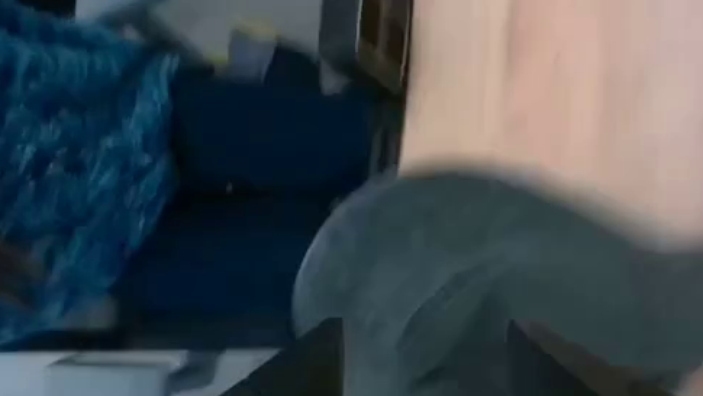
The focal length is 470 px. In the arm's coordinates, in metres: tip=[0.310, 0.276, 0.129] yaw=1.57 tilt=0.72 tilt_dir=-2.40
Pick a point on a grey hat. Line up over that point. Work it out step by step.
Grey hat: at (505, 270)
Going straight down, the gripper lands at: (551, 333)
Error right in the picture ≈ -0.008 m
Error up in the picture ≈ 0.026 m
Picture right, in the arm's axes = (cos(yaw), sin(yaw)) = (cos(1.57), sin(1.57)) = (0.001, 1.000)
Picture up, in the arm's axes = (-sin(yaw), cos(yaw)) = (-1.000, 0.001)
Move = error right × picture right + error up × picture up = -0.008 × (0.001, 1.000) + 0.026 × (-1.000, 0.001) = (-0.026, -0.008) m
New position = tip + move = (0.310, 0.276) + (-0.026, -0.008) = (0.284, 0.268) m
Length of the move = √((-0.026)² + (-0.008)²) = 0.027 m
Lined up before moving (within 0.02 m)? 0.027 ≥ 0.02, so no
